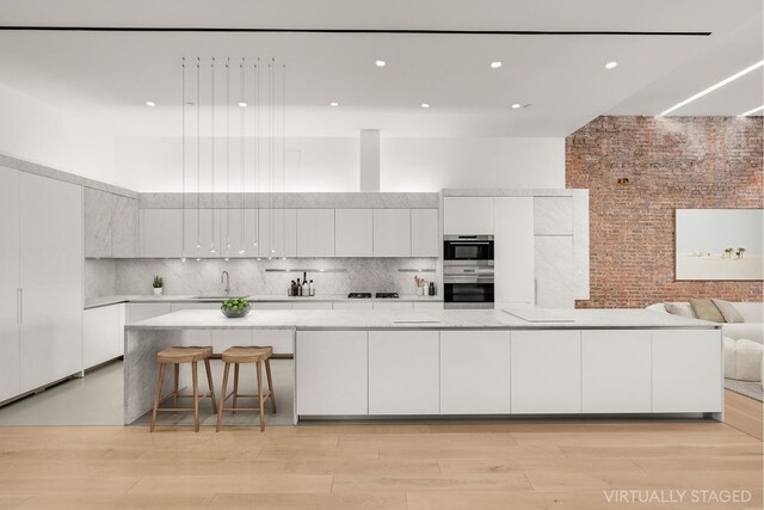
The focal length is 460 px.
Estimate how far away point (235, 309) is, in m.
4.12
